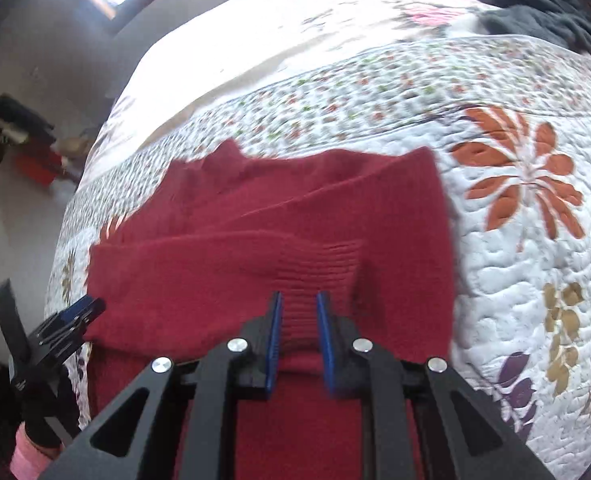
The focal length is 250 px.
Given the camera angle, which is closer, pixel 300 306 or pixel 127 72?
pixel 300 306

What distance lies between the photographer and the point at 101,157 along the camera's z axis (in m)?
0.563

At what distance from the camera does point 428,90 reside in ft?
0.667

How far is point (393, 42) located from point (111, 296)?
0.550 metres

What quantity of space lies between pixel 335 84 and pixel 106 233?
1.504ft

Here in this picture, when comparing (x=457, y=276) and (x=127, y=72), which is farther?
(x=127, y=72)

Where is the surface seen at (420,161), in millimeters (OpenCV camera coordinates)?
(97, -62, 169)

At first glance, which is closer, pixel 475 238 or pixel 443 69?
pixel 475 238

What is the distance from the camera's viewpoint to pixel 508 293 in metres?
0.121

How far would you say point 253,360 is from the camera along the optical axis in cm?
7.4

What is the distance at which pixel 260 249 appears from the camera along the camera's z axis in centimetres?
20.7

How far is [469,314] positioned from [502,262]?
45 mm

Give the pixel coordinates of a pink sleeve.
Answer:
[29, 458]

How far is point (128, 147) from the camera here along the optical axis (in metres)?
0.480

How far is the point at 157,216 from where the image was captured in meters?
0.298

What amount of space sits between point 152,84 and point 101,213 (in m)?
0.493

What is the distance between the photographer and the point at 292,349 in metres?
0.169

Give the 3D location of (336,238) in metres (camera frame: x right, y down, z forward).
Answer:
(0.033, -0.001, 0.195)
